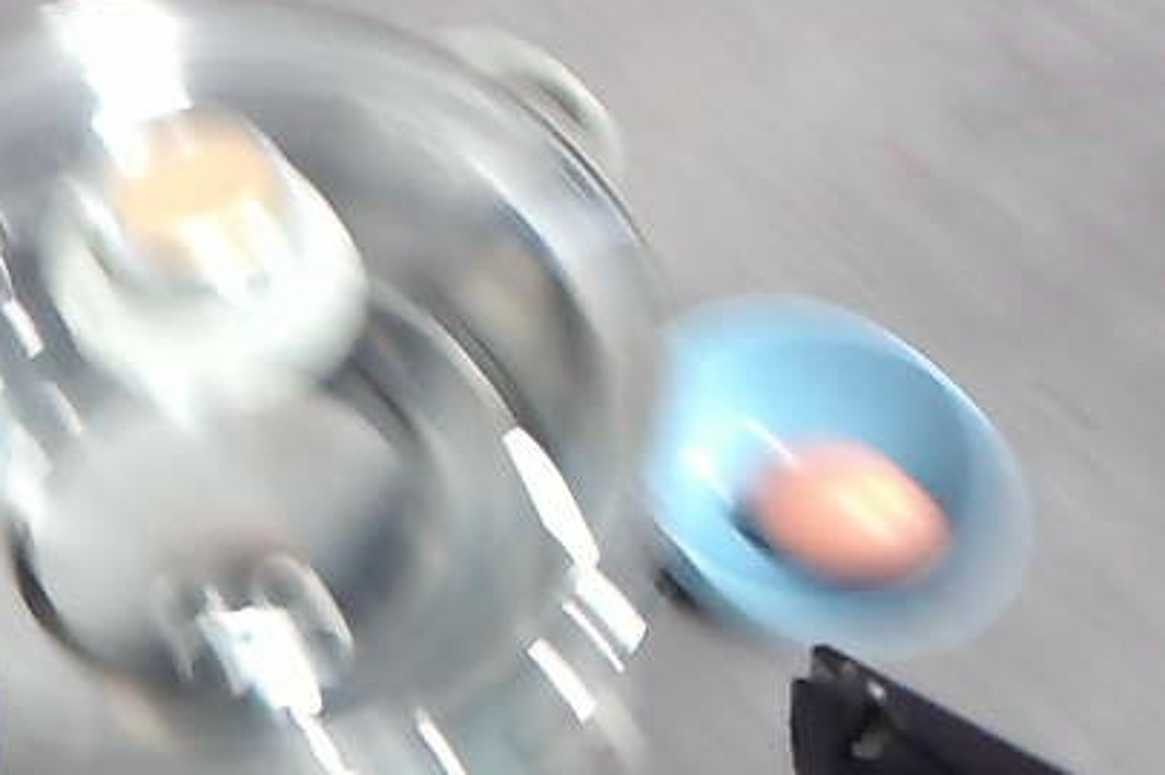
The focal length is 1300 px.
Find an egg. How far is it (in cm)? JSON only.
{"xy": [833, 503], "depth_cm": 43.1}
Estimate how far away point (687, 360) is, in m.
0.440
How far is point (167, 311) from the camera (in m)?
0.298
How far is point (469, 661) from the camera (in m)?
0.303
